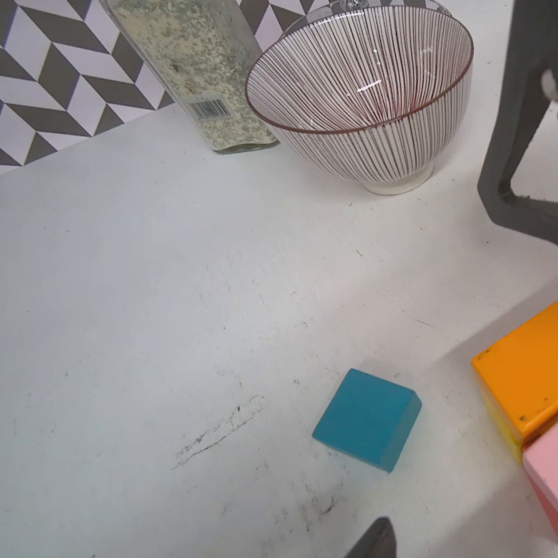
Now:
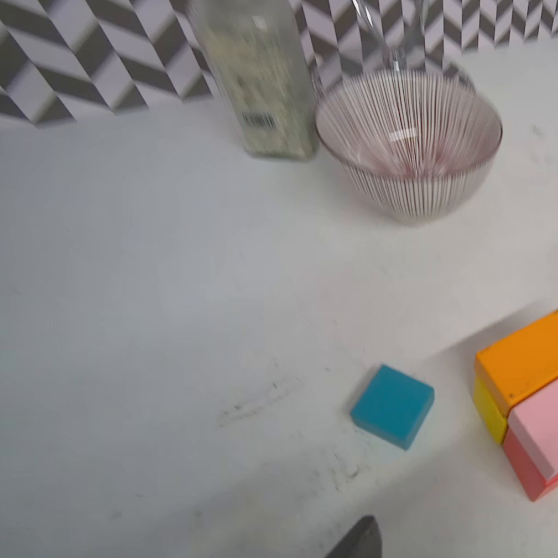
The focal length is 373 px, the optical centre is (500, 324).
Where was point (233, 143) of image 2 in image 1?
[200, 144]
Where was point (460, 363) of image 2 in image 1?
[459, 353]
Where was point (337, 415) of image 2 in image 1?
[307, 436]
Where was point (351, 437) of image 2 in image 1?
[324, 462]
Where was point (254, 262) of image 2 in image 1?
[218, 269]
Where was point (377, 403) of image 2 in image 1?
[347, 418]
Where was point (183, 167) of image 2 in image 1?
[151, 179]
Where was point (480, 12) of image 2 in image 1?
out of view
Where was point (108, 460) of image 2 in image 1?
[64, 518]
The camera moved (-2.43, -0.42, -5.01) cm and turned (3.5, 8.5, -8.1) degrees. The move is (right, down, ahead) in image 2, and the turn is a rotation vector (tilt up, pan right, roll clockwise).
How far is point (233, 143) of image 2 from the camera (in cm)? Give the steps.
Same point in image 1: (200, 144)
Lens distortion: small, but non-square pixels can throw off triangulation
Estimated depth ≈ 28.7 cm
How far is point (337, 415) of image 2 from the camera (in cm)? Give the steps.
Same point in image 1: (307, 436)
Lens distortion: small
Corrected for the turn = (307, 436) rotated by (-3.5, -8.5, 8.1) degrees = (208, 438)
Shift in x = 208 − 337 = -129 px
Pixels from centre = 208 − 500 = -292 px
Depth = (focal length × move right − pixels from centre × move ahead) ÷ shift = (373 × (-2.43) − (-292) × (-5.01)) ÷ (-129) = (-906.39 − 1462.92) ÷ (-129) = -2369.31 ÷ (-129) = 18.4 cm
